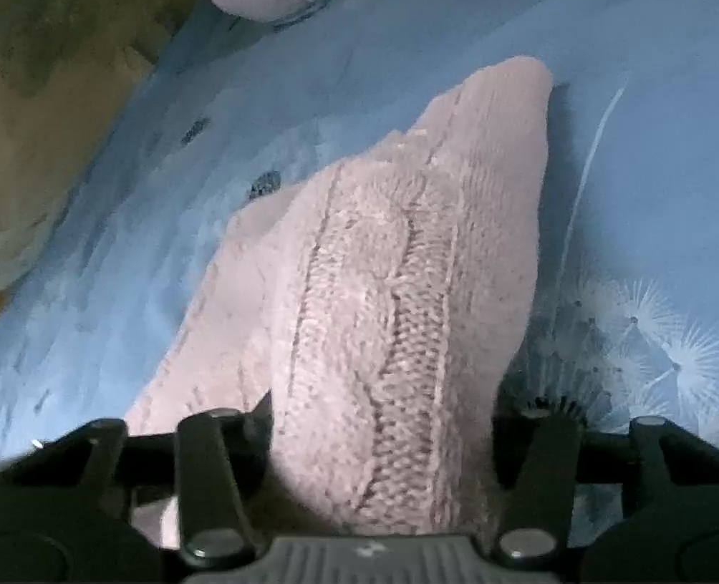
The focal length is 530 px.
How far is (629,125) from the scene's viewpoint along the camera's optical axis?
0.20 meters

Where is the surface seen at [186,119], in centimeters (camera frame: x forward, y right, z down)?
(83.4, -29.4, -28.9)

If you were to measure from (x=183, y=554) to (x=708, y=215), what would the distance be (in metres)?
0.19

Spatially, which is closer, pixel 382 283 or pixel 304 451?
pixel 304 451

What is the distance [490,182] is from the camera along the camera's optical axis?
15.2cm

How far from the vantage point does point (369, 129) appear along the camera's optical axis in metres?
0.36

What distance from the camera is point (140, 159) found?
0.88 metres

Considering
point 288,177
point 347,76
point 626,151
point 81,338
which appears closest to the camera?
point 626,151

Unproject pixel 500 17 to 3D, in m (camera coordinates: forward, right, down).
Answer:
(0.355, 0.107, -0.208)

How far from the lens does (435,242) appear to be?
0.13 meters

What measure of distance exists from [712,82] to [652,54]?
44 mm

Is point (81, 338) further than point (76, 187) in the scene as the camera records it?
No

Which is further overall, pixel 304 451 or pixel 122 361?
pixel 122 361

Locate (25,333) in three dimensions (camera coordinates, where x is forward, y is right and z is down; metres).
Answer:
(0.765, -0.560, 0.078)

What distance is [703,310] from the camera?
0.14 meters

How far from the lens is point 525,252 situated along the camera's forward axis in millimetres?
140

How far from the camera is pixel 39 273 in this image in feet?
2.95

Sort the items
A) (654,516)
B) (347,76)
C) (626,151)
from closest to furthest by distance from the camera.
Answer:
(654,516) → (626,151) → (347,76)

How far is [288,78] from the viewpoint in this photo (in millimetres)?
596

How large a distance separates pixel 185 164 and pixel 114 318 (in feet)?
0.81

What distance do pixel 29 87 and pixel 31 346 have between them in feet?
2.09

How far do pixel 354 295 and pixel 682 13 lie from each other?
0.802 feet

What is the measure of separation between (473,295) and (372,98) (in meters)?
0.32
